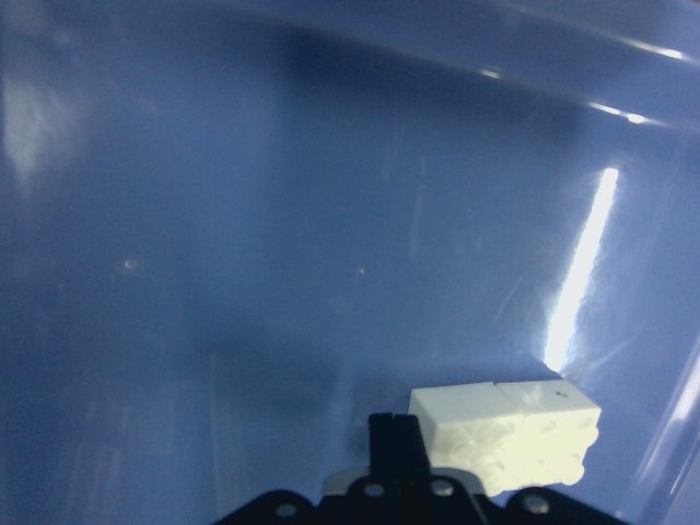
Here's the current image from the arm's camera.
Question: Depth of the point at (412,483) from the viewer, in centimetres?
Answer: 11.8 centimetres

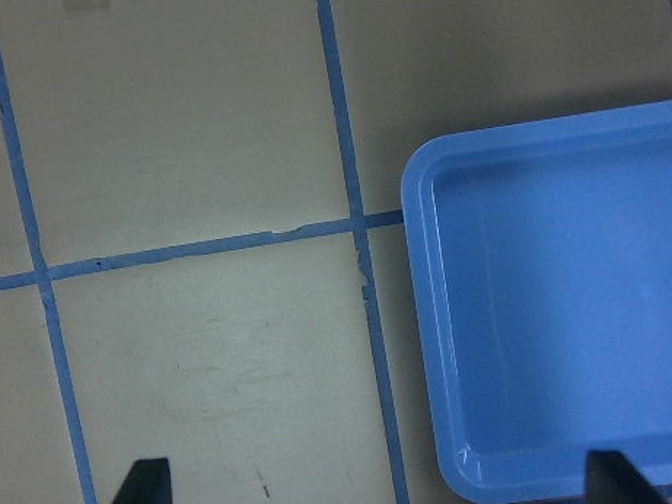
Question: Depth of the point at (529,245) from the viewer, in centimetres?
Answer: 49.3 centimetres

